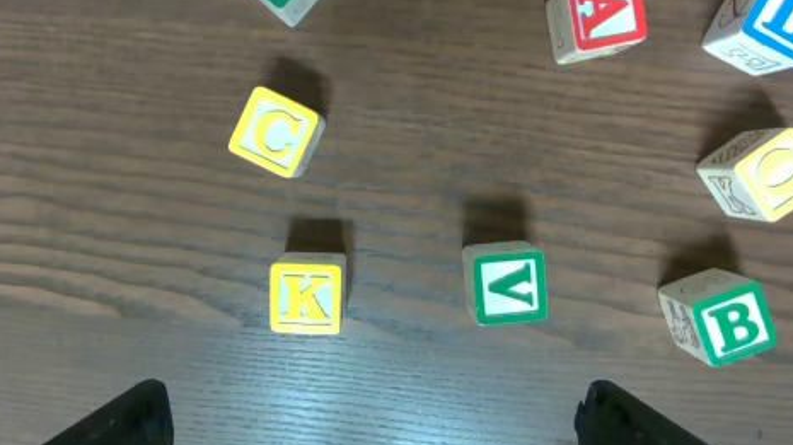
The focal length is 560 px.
After rotating the image a quarter turn to the right, would the yellow cube at (277, 133) sit below or above the block at (778, 12)?

above

Seen from the wrist camera, if a straight sideways move brings the gripper against the block at (778, 12), which side of the block at (778, 12), left or right, gets touched?

left

If a loop walks image rows from top to bottom, which of the yellow cube at (277, 133) or the block at (778, 12) does it hit first?

the block

